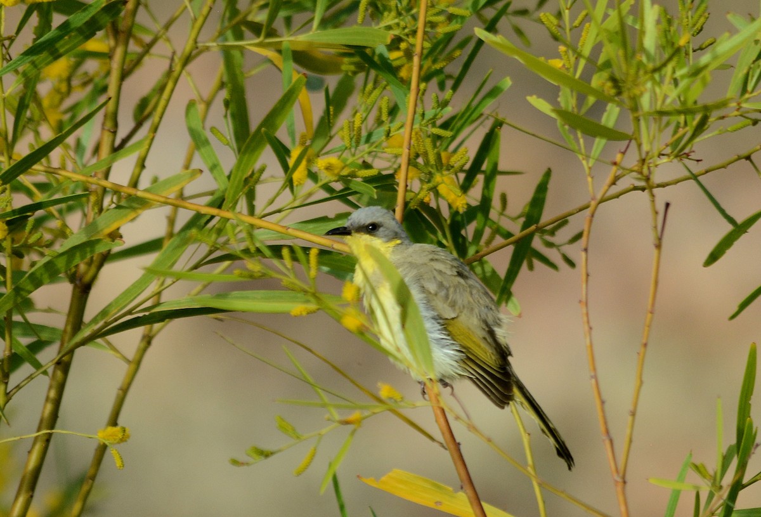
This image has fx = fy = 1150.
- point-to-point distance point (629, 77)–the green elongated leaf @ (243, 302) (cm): 20.0
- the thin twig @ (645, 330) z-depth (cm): 51.8
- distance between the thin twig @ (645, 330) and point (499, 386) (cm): 25.8
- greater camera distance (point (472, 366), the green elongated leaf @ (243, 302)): point (472, 366)
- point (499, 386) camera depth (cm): 76.7
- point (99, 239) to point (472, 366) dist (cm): 29.3
